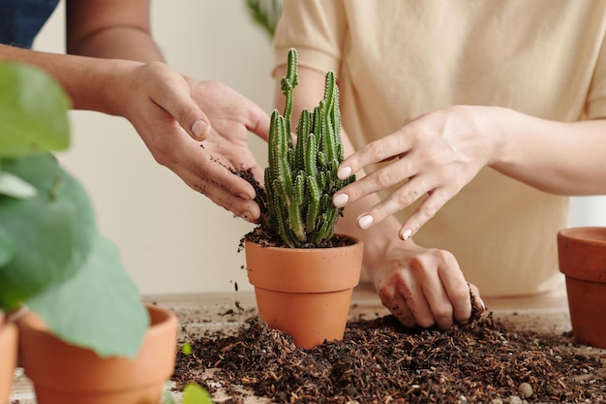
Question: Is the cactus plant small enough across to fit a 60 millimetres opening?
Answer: nope

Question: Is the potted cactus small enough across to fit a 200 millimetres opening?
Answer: yep

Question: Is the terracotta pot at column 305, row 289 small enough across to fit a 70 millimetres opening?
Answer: nope

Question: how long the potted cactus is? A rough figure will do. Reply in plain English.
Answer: My estimate is 312 millimetres.

